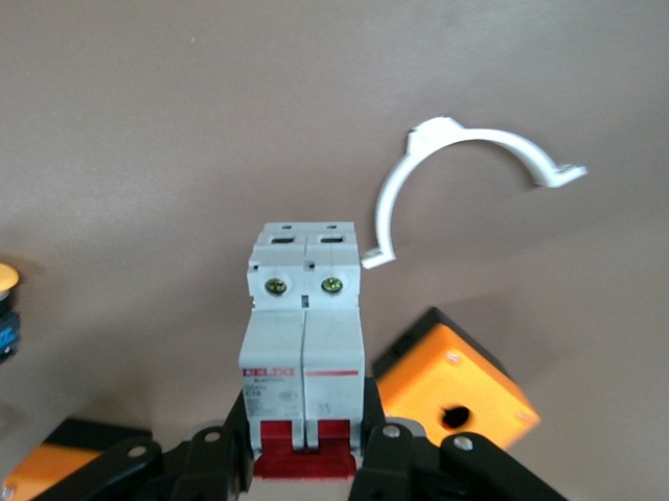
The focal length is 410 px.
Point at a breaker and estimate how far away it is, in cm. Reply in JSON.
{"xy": [303, 352], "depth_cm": 11.8}
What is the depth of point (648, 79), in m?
0.254
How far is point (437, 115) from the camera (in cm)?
26.3
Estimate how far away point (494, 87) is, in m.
0.257
